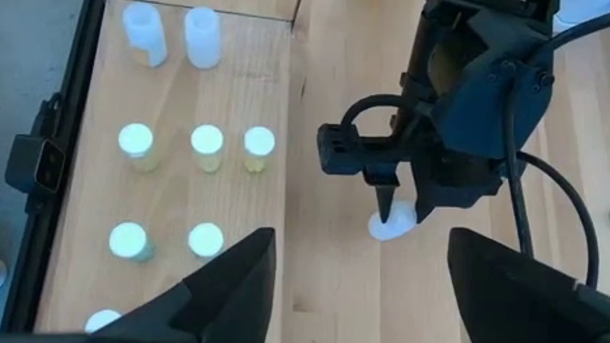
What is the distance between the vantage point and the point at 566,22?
1.977 feet

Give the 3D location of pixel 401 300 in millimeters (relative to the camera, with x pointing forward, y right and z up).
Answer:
(457, 106, -142)

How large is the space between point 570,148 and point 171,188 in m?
0.52

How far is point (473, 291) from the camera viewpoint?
0.09 meters

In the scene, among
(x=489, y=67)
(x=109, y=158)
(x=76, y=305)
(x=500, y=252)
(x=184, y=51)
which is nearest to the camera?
(x=500, y=252)

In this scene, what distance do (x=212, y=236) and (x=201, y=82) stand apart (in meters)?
0.18

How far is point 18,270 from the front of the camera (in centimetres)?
39.4

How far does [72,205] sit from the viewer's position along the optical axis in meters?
0.38

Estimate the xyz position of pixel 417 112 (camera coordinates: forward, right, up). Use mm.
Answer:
(329, 88, 46)

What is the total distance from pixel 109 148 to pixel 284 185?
0.557 ft

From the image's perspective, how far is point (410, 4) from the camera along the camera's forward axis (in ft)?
1.92

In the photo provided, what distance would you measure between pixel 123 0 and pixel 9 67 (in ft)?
3.72

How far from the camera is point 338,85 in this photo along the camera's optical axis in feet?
1.72

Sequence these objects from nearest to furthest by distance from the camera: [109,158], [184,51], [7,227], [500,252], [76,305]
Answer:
[500,252] → [76,305] → [109,158] → [184,51] → [7,227]

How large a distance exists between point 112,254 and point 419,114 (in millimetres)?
289

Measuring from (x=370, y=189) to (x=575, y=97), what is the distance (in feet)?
1.16

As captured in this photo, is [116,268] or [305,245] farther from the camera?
[305,245]

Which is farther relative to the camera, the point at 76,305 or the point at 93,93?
the point at 93,93

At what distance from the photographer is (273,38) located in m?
0.48

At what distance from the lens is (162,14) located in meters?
0.46

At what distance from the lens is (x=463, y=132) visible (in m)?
0.25

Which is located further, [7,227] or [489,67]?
[7,227]

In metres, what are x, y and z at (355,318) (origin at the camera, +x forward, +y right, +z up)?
(0.442, 0.054, -0.156)
